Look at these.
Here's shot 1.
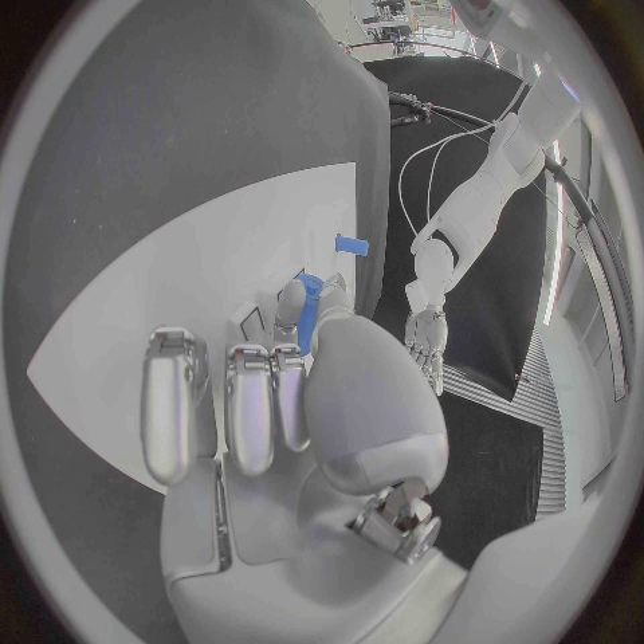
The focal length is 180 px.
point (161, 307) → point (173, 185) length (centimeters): 6
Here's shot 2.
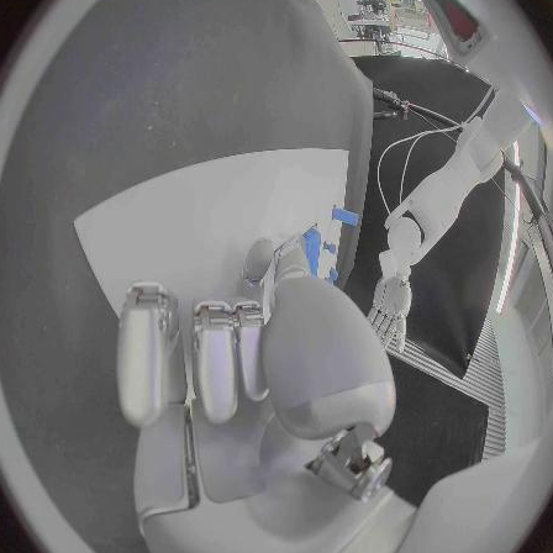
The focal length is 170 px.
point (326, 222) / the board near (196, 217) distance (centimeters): 23
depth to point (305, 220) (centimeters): 21
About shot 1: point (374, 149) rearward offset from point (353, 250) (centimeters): 12
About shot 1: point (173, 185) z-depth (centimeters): 7
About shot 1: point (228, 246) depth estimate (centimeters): 11
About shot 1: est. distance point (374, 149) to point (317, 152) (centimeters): 29
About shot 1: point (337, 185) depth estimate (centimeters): 23
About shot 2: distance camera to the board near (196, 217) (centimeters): 9
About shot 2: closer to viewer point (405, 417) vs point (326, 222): point (326, 222)
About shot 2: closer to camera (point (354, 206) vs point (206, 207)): point (206, 207)
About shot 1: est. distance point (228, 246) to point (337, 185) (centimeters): 18
